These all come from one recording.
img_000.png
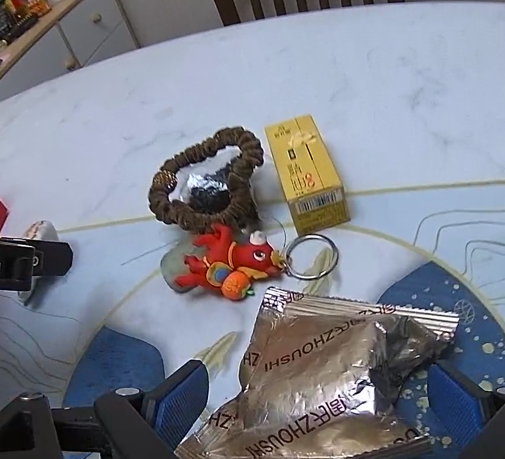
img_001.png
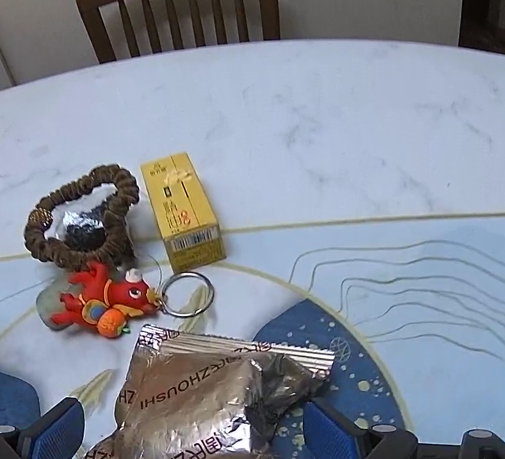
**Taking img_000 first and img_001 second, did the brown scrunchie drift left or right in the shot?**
Left

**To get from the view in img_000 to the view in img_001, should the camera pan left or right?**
Right

